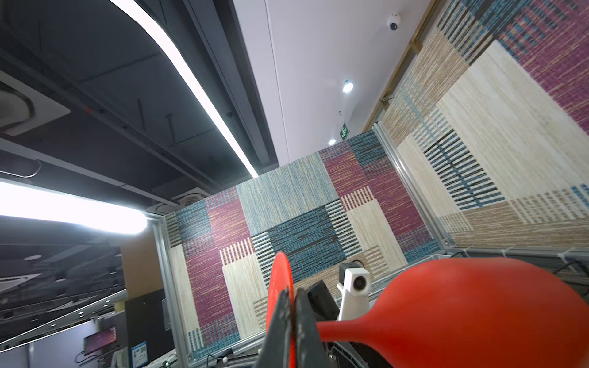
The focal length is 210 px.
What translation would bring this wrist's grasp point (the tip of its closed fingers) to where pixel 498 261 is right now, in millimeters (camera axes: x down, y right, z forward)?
(-4, 129, 34)

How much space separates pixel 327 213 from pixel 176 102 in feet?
8.985

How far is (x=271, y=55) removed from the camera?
5.769 ft

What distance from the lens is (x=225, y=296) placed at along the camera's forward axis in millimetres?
779

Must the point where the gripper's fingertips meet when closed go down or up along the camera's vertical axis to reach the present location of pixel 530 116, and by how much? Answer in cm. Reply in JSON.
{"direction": "up", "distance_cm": 17.4}

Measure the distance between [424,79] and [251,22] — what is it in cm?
132.7

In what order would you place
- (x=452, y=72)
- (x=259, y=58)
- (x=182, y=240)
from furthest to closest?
(x=259, y=58) → (x=182, y=240) → (x=452, y=72)

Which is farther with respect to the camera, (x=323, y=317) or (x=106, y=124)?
(x=106, y=124)

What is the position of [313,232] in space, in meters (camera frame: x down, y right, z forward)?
(0.191, 0.088, 0.830)

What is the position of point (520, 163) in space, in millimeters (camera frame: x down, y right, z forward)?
(-39, 515, 464)

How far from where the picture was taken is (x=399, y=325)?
4.48 inches

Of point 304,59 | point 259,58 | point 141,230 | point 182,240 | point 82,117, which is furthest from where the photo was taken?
point 82,117

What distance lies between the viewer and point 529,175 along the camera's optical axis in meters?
0.457

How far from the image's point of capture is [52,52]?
1.808 m

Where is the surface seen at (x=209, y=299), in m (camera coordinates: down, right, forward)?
(0.414, -0.308, 0.777)

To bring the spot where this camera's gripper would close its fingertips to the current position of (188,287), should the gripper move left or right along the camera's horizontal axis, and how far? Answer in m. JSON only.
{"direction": "left", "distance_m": 0.391}

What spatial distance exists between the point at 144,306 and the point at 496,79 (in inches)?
49.34

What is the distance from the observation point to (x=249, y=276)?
795 mm

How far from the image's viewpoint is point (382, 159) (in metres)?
0.902

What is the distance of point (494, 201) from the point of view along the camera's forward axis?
55.8 centimetres

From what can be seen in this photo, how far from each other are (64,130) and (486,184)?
129.39 inches

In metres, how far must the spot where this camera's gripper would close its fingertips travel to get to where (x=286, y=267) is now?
0.013

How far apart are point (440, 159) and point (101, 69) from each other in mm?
2934

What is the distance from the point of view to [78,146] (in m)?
2.314

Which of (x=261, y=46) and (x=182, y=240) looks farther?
(x=261, y=46)

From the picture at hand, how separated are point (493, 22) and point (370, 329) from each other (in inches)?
23.43
